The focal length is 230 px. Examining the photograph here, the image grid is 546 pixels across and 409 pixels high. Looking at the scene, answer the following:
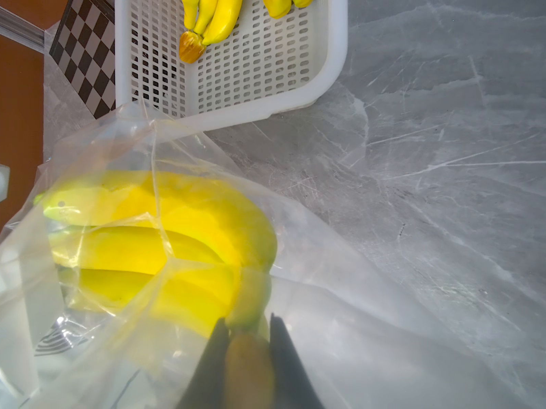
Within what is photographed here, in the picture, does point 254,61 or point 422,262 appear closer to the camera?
point 422,262

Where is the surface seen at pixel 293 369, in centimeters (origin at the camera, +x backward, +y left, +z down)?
(-6.9, -0.6, 4.5)

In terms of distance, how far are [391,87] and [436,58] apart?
0.04m

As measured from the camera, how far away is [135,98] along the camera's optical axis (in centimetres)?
27.6

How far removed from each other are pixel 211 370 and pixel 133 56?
348 millimetres

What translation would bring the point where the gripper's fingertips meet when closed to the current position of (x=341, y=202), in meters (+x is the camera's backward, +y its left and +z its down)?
(-0.181, -0.087, -0.051)

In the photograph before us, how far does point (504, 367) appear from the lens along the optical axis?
230 millimetres

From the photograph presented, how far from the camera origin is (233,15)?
288 mm

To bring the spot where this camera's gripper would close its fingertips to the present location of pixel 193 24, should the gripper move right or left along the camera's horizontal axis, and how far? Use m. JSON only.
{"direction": "left", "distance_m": 0.099}

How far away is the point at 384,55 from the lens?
0.26 m

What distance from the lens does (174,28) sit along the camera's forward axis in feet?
1.06

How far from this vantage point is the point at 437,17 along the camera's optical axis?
0.806ft

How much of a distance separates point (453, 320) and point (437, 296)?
2.3 centimetres

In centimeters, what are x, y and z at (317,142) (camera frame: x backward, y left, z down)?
(-28.7, -5.2, -7.1)

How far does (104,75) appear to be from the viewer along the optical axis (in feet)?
1.25

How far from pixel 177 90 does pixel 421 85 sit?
1.007ft

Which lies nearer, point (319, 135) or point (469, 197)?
point (469, 197)

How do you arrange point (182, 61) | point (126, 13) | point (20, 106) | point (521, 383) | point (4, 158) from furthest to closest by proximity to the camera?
point (20, 106)
point (4, 158)
point (182, 61)
point (126, 13)
point (521, 383)

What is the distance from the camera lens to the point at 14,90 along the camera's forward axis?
0.52 metres

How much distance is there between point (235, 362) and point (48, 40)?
86.8 centimetres

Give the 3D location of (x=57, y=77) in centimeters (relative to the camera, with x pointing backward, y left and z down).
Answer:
(-50.6, 53.0, -29.2)

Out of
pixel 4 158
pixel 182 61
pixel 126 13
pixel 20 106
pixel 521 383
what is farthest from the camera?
pixel 20 106

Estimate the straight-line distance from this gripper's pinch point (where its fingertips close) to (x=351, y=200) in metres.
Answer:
0.21

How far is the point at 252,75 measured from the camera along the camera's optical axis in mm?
313

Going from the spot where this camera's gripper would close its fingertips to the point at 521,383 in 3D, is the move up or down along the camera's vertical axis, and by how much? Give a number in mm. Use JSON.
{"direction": "down", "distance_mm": 96}

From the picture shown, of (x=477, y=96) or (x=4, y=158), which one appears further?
(x=4, y=158)

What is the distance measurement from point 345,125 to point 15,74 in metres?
0.82
